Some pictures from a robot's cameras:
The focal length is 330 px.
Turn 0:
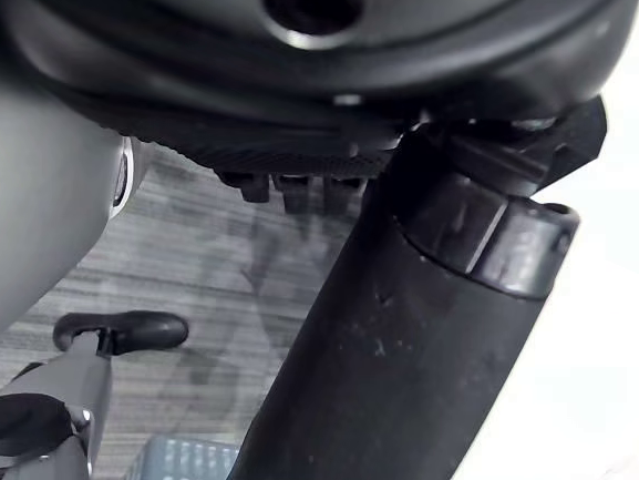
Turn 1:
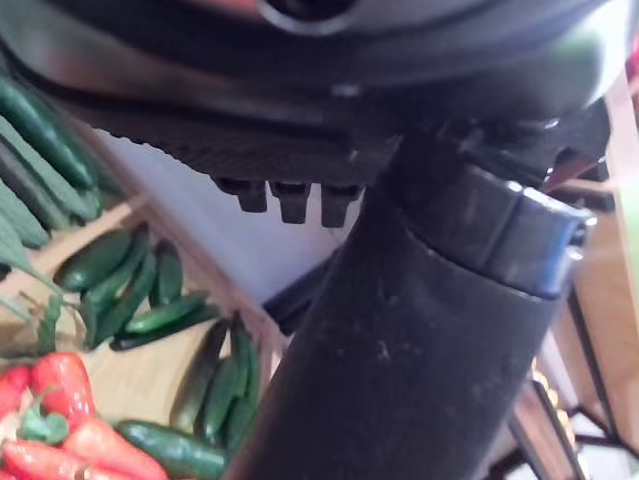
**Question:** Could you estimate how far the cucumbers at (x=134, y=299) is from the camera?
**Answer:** 459 mm.

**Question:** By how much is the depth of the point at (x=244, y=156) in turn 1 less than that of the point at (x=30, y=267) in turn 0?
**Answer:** 45 mm.

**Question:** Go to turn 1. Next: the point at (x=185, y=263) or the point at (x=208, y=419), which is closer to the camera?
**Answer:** The point at (x=208, y=419).

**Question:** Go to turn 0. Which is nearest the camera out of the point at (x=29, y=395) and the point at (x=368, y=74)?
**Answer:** The point at (x=368, y=74).

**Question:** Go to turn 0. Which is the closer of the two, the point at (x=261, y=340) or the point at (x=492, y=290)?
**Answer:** The point at (x=492, y=290).

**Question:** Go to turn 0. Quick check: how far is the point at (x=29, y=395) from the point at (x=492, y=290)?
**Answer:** 437 mm.

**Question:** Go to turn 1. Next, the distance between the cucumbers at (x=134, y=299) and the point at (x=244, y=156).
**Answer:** 462 mm.

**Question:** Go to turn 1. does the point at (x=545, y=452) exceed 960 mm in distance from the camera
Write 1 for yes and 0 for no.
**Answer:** 0

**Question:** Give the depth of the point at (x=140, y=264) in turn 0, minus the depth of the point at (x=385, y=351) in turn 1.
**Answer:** 552 mm.

